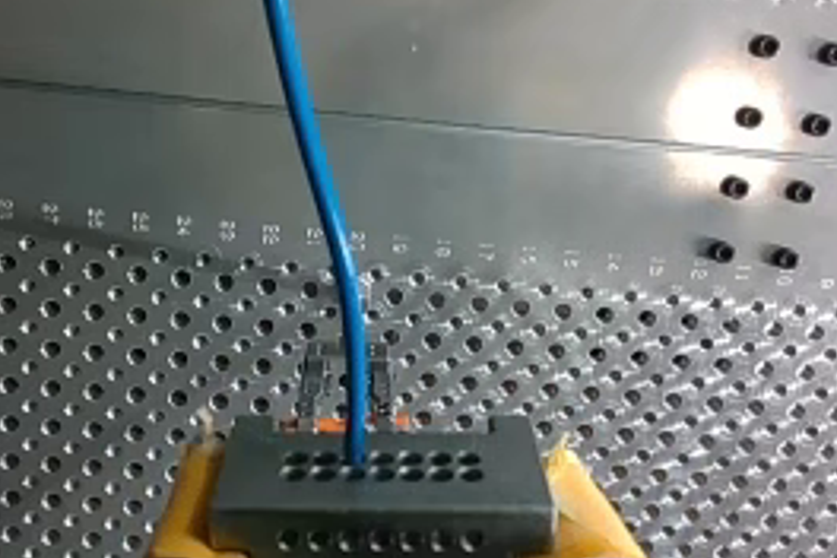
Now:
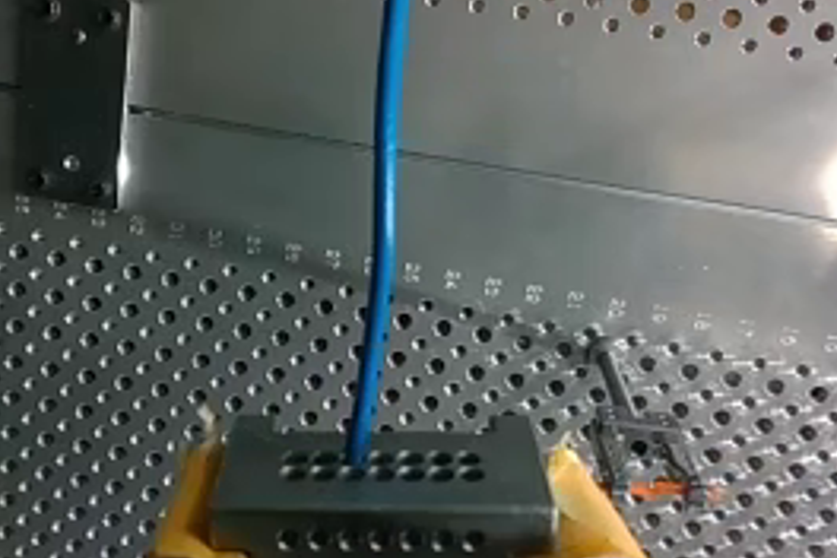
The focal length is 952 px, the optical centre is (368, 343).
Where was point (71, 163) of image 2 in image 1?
out of view
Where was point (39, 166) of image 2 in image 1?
out of view
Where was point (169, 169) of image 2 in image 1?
out of view
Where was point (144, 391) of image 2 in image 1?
out of view
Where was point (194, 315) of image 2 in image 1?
out of view
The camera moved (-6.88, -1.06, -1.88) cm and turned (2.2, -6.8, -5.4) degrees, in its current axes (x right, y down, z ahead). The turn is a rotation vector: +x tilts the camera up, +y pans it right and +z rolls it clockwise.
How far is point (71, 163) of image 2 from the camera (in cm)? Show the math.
Match in image 1: out of view, so can't triangulate
Depth: about 46.8 cm
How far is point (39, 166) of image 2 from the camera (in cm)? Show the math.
Match in image 1: out of view, so can't triangulate
Depth: about 47.0 cm
